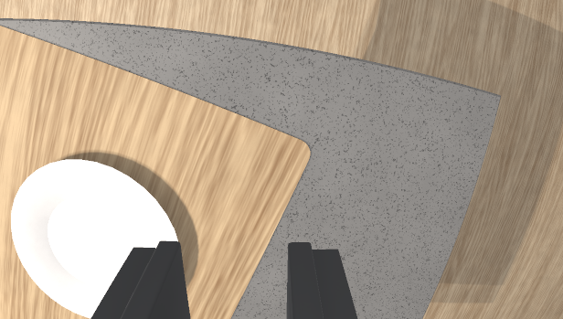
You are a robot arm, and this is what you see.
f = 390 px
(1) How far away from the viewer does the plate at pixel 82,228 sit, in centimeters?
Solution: 37 cm.
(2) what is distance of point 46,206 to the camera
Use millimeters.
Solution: 355 mm.
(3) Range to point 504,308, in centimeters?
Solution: 153 cm.
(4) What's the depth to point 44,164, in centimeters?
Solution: 35 cm.
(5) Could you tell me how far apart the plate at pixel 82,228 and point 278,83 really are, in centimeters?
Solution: 25 cm.
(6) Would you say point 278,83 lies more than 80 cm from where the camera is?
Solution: No.
